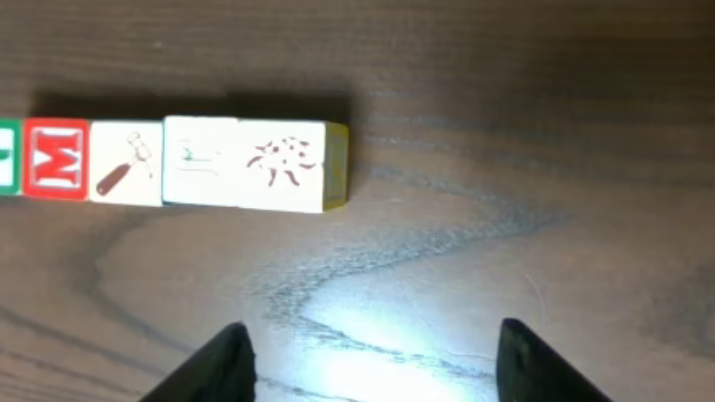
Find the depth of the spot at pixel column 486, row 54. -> The spot at pixel column 486, row 54 appears at a camera distance of 0.185 m.
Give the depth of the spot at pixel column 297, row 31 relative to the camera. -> From the viewpoint of this photo, the spot at pixel column 297, row 31 is 0.201 m away.
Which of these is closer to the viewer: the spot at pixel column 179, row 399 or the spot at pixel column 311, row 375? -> Of the spot at pixel column 179, row 399 and the spot at pixel column 311, row 375, the lower depth value goes to the spot at pixel column 179, row 399.
